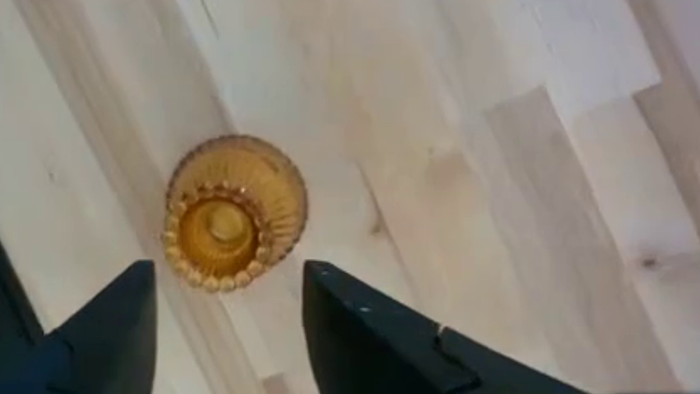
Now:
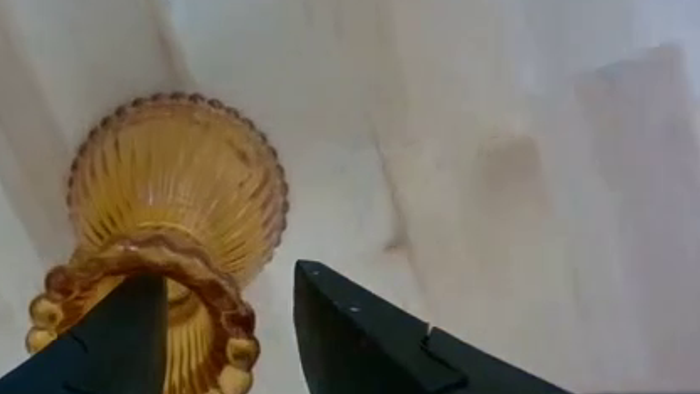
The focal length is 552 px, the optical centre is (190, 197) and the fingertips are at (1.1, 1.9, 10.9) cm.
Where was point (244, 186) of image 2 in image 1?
[279, 188]
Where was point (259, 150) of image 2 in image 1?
[286, 166]
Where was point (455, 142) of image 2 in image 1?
[408, 157]
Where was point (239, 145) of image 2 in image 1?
[268, 160]
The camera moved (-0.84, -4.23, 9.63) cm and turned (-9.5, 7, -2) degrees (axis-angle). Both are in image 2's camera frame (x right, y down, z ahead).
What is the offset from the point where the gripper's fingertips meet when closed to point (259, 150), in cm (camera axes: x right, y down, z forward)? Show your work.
In image 1: (286, 166)
Lens distortion: small
Without the rotation = (286, 166) rotated by (9.5, -7, 2) degrees = (222, 76)
Disparity in y = 76 - 150 = -74 px
Pixels from centre = 76 - 197 = -121 px
Depth = (focal length × move down - pixels from centre × move ahead) / disparity = (552 × (-4.23) - (-121) × 9.63) / (-74) = (-2334.96 - (-1165.23)) / (-74) = -1169.73 / (-74) = 15.8 cm
Right of the camera = (x - centre x) × depth / focal length = (259 - 190) × 15.8 / 552 = 2.0 cm
Down from the camera = (y - centre y) × depth / focal length = (150 - 197) × 15.8 / 552 = -1.3 cm
Offset = (right, down, depth) - fingertips = (2.0, -1.3, 15.8) - (1.1, 1.9, 10.9) = (0.9, -3.2, 4.9) cm
Between the fingers? no
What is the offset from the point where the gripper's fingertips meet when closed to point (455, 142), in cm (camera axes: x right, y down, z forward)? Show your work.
In image 1: (408, 157)
Lens distortion: small
Without the rotation = (408, 157) rotated by (9.5, -7, 2) degrees = (340, 73)
Disparity in x = 340 - 455 = -115 px
Pixels from centre = 340 - 190 = 150 px
Depth = (focal length × move right - pixels from centre × move ahead) / disparity = (552 × (-0.84) - 150 × 9.63) / (-115) = (-463.68 - 1444.5) / (-115) = -1908.18 / (-115) = 16.6 cm
Right of the camera = (x - centre x) × depth / focal length = (455 - 190) × 16.6 / 552 = 8.0 cm
Down from the camera = (y - centre y) × depth / focal length = (142 - 197) × 16.6 / 552 = -1.7 cm
Offset = (right, down, depth) - fingertips = (8.0, -1.7, 16.6) - (1.1, 1.9, 10.9) = (6.9, -3.6, 5.7) cm
Between the fingers? no
